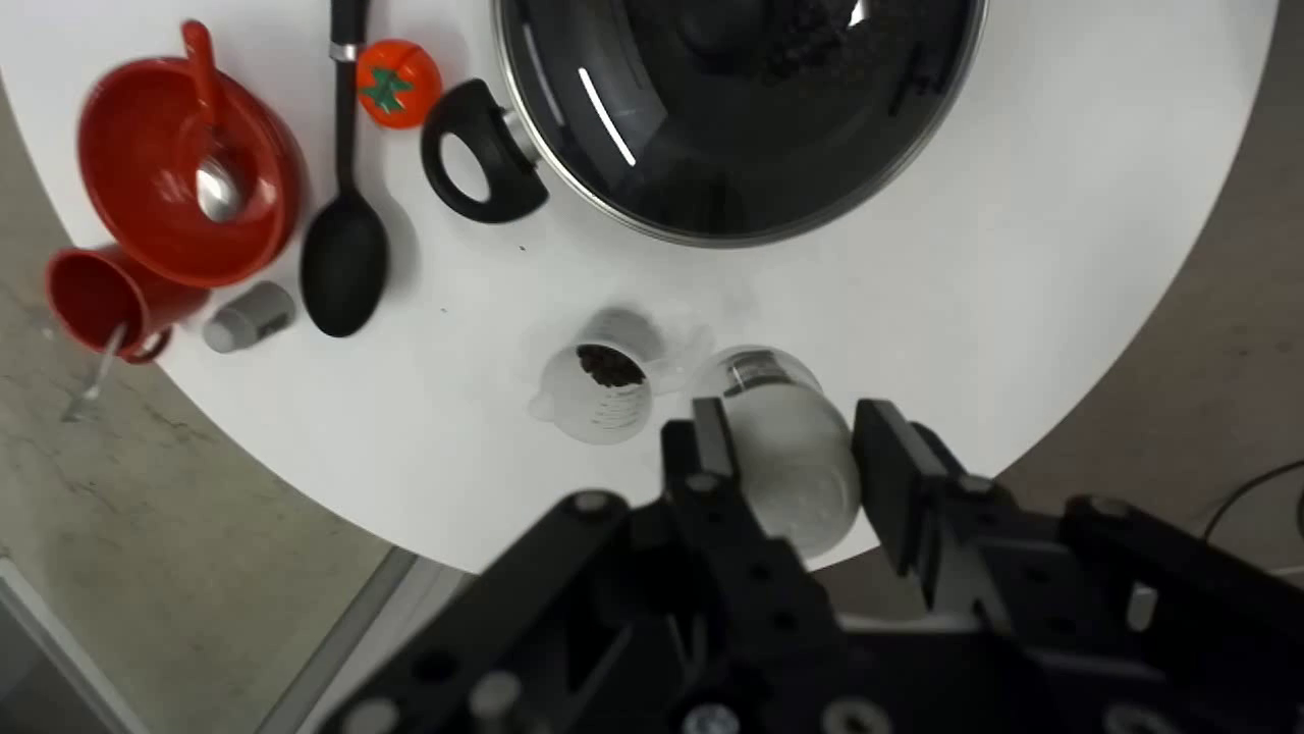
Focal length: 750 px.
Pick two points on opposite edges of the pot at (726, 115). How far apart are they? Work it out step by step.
Actual span ≈ 28.8 cm
Opposite edges: (425, 123), (939, 123)
Span in pixels = 939 − 425 = 514 px
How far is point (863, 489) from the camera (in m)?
0.163
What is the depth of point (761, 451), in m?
0.154
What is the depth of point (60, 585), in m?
2.286
